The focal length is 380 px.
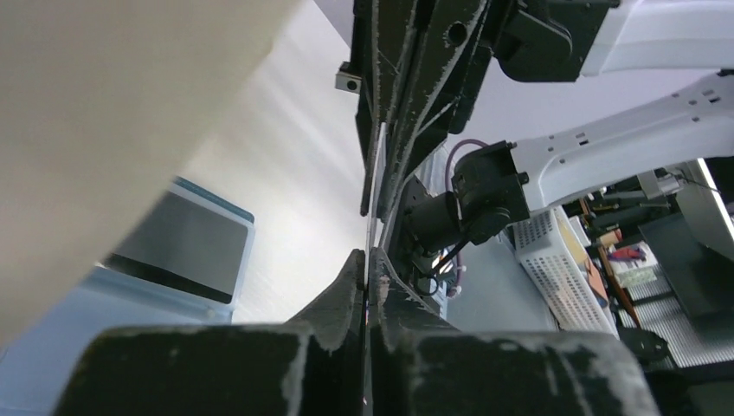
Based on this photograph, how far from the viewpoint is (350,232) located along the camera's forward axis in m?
0.375

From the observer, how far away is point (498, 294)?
0.635 m

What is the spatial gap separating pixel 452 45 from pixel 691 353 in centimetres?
418.2

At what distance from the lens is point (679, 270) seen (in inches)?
126.78

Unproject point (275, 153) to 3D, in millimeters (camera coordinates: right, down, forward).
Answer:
(-88, -50, 336)

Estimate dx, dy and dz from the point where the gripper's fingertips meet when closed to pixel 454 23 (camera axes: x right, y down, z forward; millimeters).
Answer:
(35, -94, 3)

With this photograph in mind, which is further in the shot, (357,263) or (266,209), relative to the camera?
(266,209)

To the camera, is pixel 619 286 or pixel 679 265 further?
pixel 679 265

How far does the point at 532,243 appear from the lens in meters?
0.772

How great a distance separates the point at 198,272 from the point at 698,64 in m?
0.376

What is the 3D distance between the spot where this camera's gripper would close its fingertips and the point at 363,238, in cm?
24.1

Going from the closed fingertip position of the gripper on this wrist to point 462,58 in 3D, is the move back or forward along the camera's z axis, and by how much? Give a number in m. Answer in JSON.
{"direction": "forward", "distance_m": 0.027}

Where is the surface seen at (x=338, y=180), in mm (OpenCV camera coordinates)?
(-36, -30, 399)

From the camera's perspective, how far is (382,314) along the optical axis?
0.083 meters

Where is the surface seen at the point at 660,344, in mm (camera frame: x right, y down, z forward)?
(2399, 1125, 3085)

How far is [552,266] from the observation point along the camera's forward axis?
76.0 cm

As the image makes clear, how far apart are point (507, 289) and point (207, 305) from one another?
0.579m

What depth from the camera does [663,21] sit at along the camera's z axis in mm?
249

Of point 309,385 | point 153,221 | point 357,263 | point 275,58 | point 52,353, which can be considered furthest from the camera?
point 275,58

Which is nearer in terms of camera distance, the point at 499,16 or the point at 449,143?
the point at 499,16

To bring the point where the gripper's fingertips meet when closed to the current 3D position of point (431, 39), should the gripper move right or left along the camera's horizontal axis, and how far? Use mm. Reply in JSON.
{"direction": "right", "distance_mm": 25}

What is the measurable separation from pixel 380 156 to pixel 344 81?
83 millimetres

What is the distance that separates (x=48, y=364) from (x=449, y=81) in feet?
0.709

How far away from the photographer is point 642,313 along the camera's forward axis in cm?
337.4

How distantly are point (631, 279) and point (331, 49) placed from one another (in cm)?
299.0

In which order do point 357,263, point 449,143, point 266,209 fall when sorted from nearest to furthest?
point 357,263
point 266,209
point 449,143

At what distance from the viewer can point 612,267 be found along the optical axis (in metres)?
2.687
